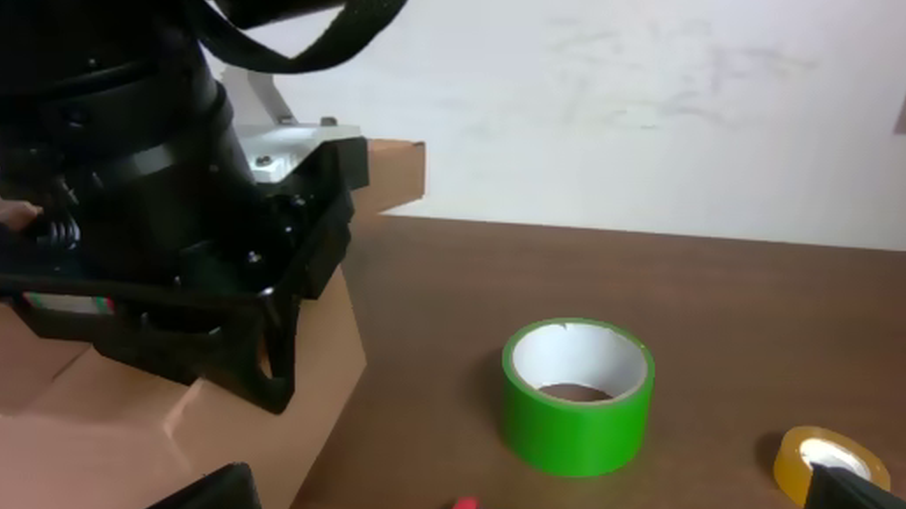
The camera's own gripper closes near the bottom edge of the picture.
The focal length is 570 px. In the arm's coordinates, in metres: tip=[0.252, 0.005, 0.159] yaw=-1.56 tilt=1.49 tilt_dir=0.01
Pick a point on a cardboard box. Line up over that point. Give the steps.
Cardboard box: at (104, 436)
Going straight down, the gripper lands: below the image
Gap right in the image: about -0.149 m
Gap up in the image: about 0.081 m
Image right, in the arm's axes = (cos(yaw), sin(yaw)) = (cos(-1.56), sin(-1.56)) = (0.011, -1.000)
Image up, in the arm's axes = (-sin(yaw), cos(yaw)) = (1.000, 0.011)
Move = gap right * image right + gap up * image up = -0.149 * (0.011, -1.000) + 0.081 * (1.000, 0.011) = (0.079, 0.150) m
New position = tip + move = (0.252, 0.005) + (0.079, 0.150) = (0.331, 0.155) m
Length of the move = sqrt(0.079^2 + 0.150^2) = 0.170 m
Lined up before the move (within 0.02 m)? 0.170 >= 0.02, so no
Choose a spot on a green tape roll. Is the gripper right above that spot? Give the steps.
Green tape roll: at (575, 437)
Going straight down, the gripper lands: below the image
Gap right in the image: about 0.026 m
Gap up in the image: about 0.161 m
Image right, in the arm's axes = (cos(yaw), sin(yaw)) = (cos(-1.56), sin(-1.56)) = (0.011, -1.000)
Image up, in the arm's axes = (-sin(yaw), cos(yaw)) = (1.000, 0.011)
Move = gap right * image right + gap up * image up = 0.026 * (0.011, -1.000) + 0.161 * (1.000, 0.011) = (0.161, -0.024) m
New position = tip + move = (0.252, 0.005) + (0.161, -0.024) = (0.413, -0.019) m
Length of the move = sqrt(0.161^2 + (-0.024)^2) = 0.163 m
Lined up (within 0.02 m)? 0.163 >= 0.02, so no
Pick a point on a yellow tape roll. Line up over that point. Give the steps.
Yellow tape roll: at (813, 444)
Going straight down, the gripper lands: below the image
Gap right in the image: about 0.165 m
Gap up in the image: about 0.176 m
Image right, in the arm's axes = (cos(yaw), sin(yaw)) = (cos(-1.56), sin(-1.56)) = (0.011, -1.000)
Image up, in the arm's axes = (-sin(yaw), cos(yaw)) = (1.000, 0.011)
Move = gap right * image right + gap up * image up = 0.165 * (0.011, -1.000) + 0.176 * (1.000, 0.011) = (0.178, -0.163) m
New position = tip + move = (0.252, 0.005) + (0.178, -0.163) = (0.430, -0.158) m
Length of the move = sqrt(0.178^2 + (-0.163)^2) = 0.241 m
Lined up before the move (within 0.02 m)? 0.241 >= 0.02, so no
